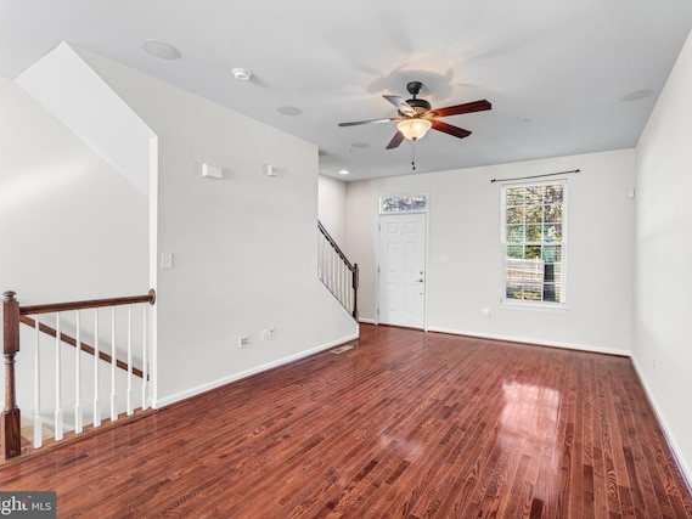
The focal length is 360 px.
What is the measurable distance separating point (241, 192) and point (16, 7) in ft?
6.66

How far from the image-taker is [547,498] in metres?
1.97

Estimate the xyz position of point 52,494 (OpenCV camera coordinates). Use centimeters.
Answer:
(-164, 132, 209)

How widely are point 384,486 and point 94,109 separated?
3.76m

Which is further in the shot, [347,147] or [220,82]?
[347,147]

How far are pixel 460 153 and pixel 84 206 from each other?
4581 millimetres

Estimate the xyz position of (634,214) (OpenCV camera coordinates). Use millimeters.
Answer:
(3790, -591, 4564)

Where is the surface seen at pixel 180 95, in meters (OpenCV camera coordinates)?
(-1.50, -1.49, 3.34)

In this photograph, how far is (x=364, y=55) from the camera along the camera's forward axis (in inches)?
104

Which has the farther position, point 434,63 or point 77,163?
point 77,163

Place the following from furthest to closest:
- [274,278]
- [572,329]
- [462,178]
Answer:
[462,178]
[572,329]
[274,278]

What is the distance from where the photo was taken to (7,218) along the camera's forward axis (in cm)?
327

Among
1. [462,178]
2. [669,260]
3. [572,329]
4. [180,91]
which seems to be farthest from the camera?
[462,178]

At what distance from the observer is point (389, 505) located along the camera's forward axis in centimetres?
195

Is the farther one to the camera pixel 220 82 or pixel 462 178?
pixel 462 178

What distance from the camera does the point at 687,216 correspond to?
2257 mm

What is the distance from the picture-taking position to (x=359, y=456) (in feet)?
7.97

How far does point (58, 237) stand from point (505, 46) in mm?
4224

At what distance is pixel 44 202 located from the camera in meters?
3.48

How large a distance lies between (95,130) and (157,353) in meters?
2.17

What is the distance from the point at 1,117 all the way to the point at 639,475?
5.54m

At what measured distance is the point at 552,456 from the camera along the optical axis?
2388mm

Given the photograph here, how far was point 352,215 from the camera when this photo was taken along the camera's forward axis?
7.28m
